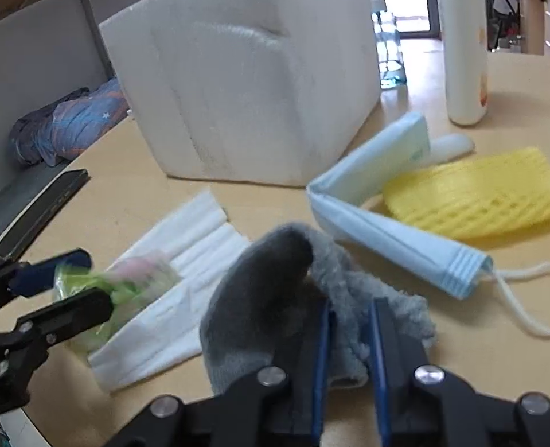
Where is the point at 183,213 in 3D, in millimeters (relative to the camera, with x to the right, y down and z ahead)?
(-69, -7, 259)

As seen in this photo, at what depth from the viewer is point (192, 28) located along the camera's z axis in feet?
0.643

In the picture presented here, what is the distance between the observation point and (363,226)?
144mm

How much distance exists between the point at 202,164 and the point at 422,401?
25.4 centimetres

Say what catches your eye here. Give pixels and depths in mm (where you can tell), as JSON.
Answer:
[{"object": "pack", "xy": [140, 278], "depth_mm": 186}, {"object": "yellow foam net", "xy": [479, 194]}, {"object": "blue face mask", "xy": [391, 226], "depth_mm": 138}, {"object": "grey cloth", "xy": [266, 286]}]

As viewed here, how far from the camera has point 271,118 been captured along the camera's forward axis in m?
0.218

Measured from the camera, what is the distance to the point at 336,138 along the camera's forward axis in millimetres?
249

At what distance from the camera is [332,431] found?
0.393ft

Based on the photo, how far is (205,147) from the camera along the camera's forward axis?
0.881ft

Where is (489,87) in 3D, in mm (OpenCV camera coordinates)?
(220, -146, 301)

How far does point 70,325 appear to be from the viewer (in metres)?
0.138

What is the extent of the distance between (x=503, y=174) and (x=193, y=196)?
23.3 cm

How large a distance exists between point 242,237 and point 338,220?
0.088 meters

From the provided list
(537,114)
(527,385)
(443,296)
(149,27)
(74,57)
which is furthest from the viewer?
(74,57)

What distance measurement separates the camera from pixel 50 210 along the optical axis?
36.6cm

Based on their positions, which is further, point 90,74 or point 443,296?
point 90,74

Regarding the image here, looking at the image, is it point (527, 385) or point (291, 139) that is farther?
point (291, 139)

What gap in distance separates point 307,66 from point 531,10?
2.370m
